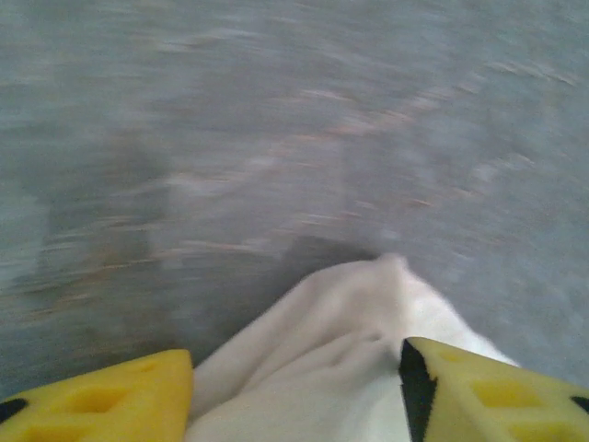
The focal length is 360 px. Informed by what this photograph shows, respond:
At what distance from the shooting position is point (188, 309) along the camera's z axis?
102mm

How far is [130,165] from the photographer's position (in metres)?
0.09

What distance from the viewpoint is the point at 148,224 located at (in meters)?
0.10

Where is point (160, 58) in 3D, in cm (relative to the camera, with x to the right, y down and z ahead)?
(-3.3, -4.2, 9.3)

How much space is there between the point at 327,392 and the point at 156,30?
105 millimetres

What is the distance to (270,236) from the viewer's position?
111 mm

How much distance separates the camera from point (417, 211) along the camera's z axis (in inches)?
5.38

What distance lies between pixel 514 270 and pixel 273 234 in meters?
0.12

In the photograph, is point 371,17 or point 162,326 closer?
point 162,326

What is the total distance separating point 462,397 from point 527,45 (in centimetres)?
16.1

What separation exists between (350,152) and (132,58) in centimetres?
6.9

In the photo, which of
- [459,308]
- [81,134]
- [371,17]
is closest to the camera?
[81,134]

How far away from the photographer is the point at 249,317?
111mm

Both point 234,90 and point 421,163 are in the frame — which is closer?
point 234,90

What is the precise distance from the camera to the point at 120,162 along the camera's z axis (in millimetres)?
91

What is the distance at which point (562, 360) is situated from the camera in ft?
0.63

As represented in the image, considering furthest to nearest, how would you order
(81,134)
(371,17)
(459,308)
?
(459,308), (371,17), (81,134)

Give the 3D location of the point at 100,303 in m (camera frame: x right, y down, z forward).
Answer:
(-0.048, 0.021, 0.092)

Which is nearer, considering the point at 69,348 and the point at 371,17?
the point at 69,348

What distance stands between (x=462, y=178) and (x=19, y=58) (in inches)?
5.79

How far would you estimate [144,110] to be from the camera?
9.2 centimetres

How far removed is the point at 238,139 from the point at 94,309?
0.06m

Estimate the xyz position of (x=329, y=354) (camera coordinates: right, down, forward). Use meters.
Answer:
(0.011, 0.038, 0.103)
